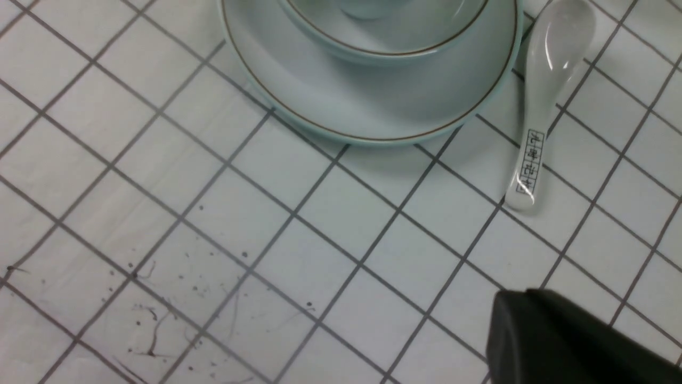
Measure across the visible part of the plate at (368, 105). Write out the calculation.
Physical span ≈ 15.2 cm
Edges: (246, 73), (509, 73)
Apparent span = 509 - 246 = 263 px
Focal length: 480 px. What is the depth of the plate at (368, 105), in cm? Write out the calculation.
Depth = focal length · physical span / apparent span = 480 · 15.2 / 263 = 27.7 cm
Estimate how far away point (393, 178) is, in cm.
28.8
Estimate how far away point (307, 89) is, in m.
0.280
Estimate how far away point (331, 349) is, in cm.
26.6
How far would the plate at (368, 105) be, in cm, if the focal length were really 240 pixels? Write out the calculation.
Depth = focal length · physical span / apparent span = 240 · 15.2 / 263 = 13.9 cm
